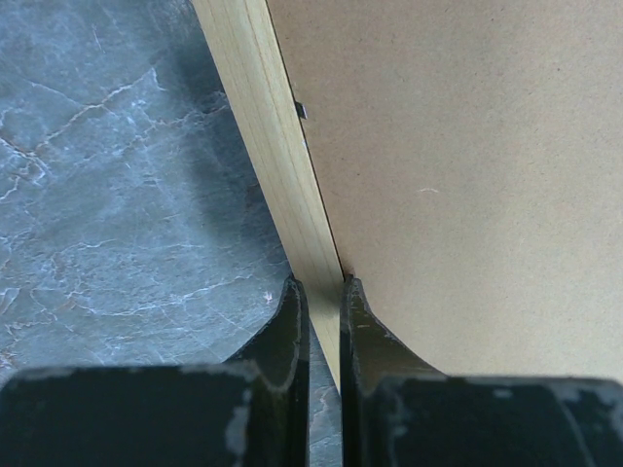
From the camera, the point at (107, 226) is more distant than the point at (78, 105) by 0.9 inches.
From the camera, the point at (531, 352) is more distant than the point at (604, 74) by 2.7 inches.
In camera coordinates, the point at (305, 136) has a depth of 4.8 inches.
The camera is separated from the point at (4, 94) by 4.4 inches.
